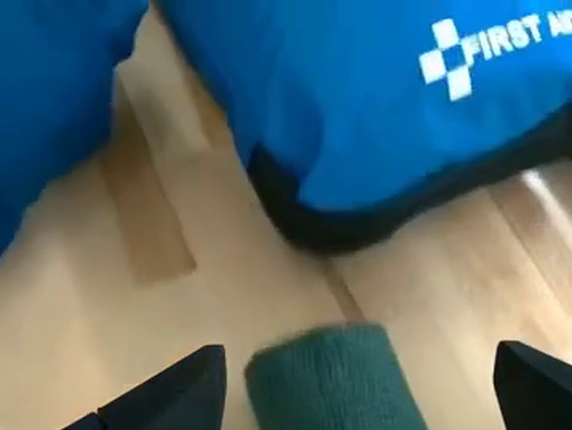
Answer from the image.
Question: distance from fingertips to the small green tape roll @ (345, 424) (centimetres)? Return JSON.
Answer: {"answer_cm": 3.6}

